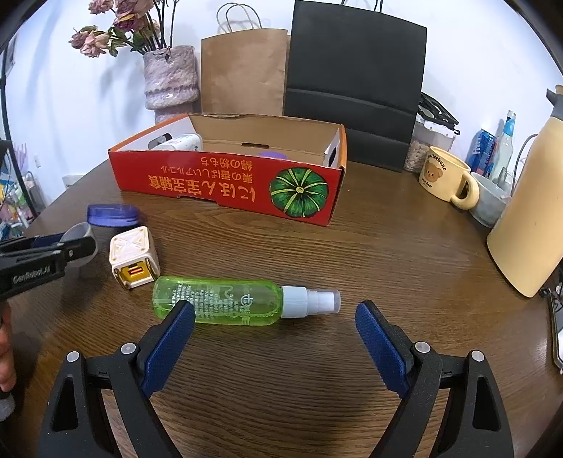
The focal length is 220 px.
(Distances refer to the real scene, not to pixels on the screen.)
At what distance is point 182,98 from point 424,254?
20.40 inches

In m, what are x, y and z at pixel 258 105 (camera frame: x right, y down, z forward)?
(-0.046, -0.255, 0.404)

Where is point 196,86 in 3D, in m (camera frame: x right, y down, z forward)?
(-0.193, -0.334, 0.412)

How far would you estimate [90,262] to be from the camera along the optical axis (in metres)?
0.170

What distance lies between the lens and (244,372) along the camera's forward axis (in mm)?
119

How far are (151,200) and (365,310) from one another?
283 mm

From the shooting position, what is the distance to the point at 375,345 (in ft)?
0.271

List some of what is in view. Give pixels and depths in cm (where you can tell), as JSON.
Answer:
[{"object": "cream thermos", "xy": [535, 218]}, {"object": "bear mug", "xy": [445, 179], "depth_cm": 30.7}, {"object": "vase", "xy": [171, 81], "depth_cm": 34.9}, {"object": "red cardboard box", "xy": [225, 182], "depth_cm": 23.0}, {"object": "spray bottle", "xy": [221, 300], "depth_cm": 12.8}, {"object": "black bag", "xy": [355, 85], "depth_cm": 32.1}]

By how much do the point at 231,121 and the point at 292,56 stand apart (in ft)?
0.582

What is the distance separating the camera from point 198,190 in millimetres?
247

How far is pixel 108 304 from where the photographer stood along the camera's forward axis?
13.9cm

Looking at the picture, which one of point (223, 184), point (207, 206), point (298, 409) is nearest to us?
point (298, 409)

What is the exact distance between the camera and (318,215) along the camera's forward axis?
0.749ft

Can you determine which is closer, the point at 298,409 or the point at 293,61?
the point at 298,409

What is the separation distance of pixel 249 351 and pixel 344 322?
0.239 feet

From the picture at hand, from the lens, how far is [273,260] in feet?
0.642

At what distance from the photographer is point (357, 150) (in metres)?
0.391

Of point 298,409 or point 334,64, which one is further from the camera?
point 334,64
